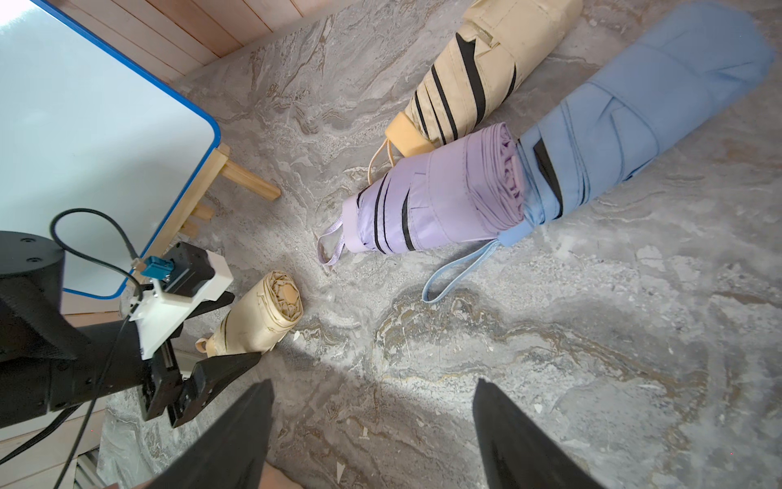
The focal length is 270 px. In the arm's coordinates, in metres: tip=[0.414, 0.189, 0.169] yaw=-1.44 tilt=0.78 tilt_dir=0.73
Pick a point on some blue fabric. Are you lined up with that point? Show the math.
Blue fabric: pixel (682, 58)
Going straight down, the gripper lands at: (467, 334)
Gap right in the image ~ 0.129 m
Gap up in the image ~ 0.150 m
Image right, in the arm's axes = (cos(yaw), sin(yaw)) = (cos(-1.44), sin(-1.44)) = (0.130, -0.991)
Image up, in the arm's axes = (-sin(yaw), cos(yaw)) = (0.991, 0.130)
Move = gap right * image right + gap up * image up = 0.129 * (0.130, -0.991) + 0.150 * (0.991, 0.130) = (0.165, -0.108) m
Target = tip + move = (0.414, 0.189) + (0.165, -0.108) = (0.579, 0.081) m
Distance to move = sqrt(0.165**2 + (-0.108)**2) = 0.197 m
Lined up (within 0.02 m)? 0.197 >= 0.02, so no
